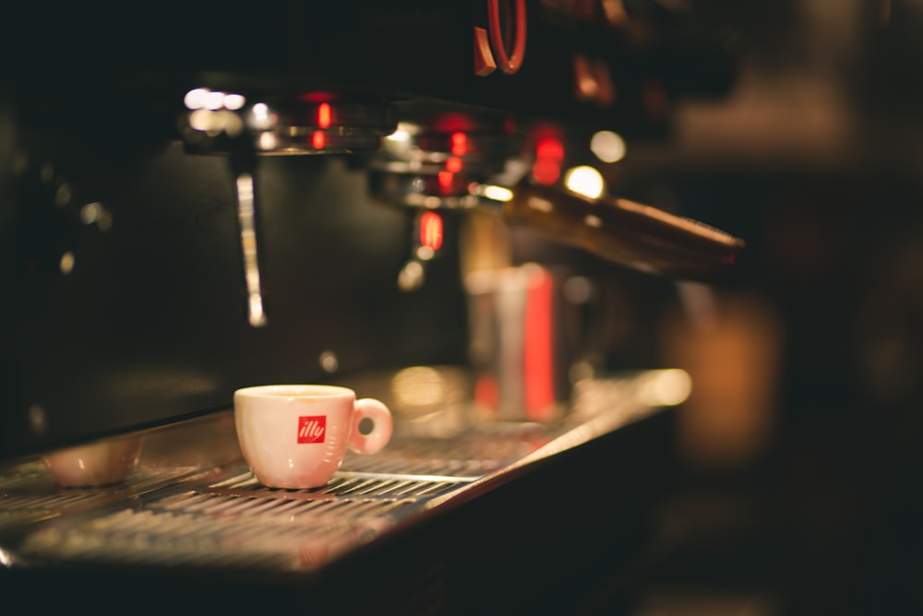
Question: What's your best estimate of how long the white ceramic cup at (x=305, y=431) is? No need to be exact. Don't use digits.
Answer: eight centimetres

Question: What's the span of the espresso cup rim at (x=294, y=391) along its longest direction? No need to be exact. Don't use digits.
Answer: six centimetres

Question: From this photo, how wide is the steam wand at (x=249, y=231)? No need to be exact. Don't use digits.
Answer: one centimetre

Question: Can you tell how far the espresso cup rim at (x=294, y=391) is from the camera? No need to be exact. Don't use digits.
Answer: ninety-one centimetres

